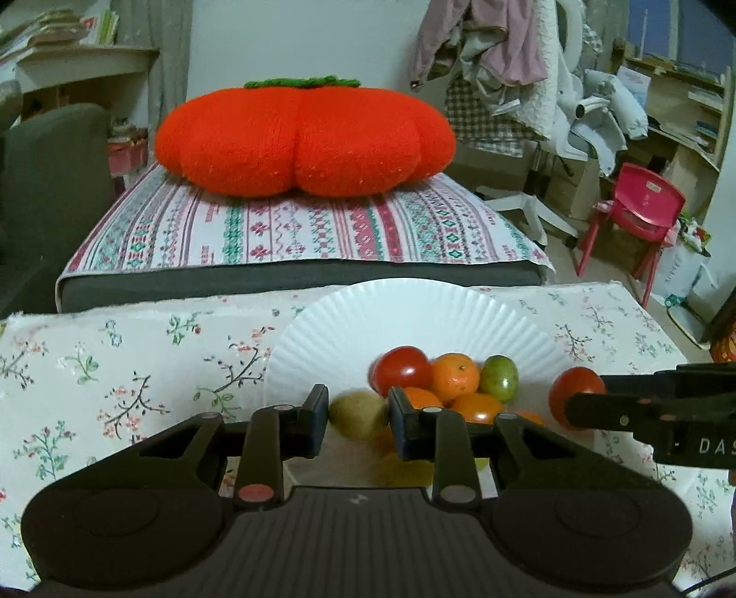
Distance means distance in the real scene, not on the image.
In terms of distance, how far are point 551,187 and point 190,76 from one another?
2172 millimetres

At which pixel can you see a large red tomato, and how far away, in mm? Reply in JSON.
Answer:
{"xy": [564, 388], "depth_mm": 164}

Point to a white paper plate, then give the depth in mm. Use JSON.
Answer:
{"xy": [405, 322], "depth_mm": 260}

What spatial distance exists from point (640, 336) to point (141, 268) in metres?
0.563

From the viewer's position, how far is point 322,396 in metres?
0.130

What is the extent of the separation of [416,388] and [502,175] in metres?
2.029

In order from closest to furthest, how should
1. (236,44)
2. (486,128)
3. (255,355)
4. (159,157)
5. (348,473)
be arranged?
(348,473) → (255,355) → (159,157) → (486,128) → (236,44)

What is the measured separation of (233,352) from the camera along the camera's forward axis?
239 mm

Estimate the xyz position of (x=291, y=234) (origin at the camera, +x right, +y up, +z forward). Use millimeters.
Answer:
(-60, 73, 302)

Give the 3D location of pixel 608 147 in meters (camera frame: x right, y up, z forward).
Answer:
(0.928, 0.620, 0.901)

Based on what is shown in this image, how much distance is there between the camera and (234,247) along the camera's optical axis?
284 millimetres

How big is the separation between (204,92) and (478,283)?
1757mm

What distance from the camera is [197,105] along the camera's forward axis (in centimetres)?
29.4

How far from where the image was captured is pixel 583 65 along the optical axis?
30.12 inches

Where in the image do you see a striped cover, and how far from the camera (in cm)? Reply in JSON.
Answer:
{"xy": [295, 230], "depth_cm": 30.6}

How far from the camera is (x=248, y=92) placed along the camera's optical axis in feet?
0.984

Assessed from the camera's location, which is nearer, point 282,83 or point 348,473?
point 348,473

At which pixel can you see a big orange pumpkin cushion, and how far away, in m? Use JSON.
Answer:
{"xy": [304, 138], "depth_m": 0.266}

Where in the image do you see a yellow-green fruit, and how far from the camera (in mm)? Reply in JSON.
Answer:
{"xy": [359, 414], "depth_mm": 135}

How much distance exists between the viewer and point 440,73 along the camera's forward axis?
0.976 m

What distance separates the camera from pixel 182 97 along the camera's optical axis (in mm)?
1282

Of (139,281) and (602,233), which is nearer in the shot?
(139,281)

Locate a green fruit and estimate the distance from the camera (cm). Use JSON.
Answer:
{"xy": [499, 378], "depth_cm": 20.9}
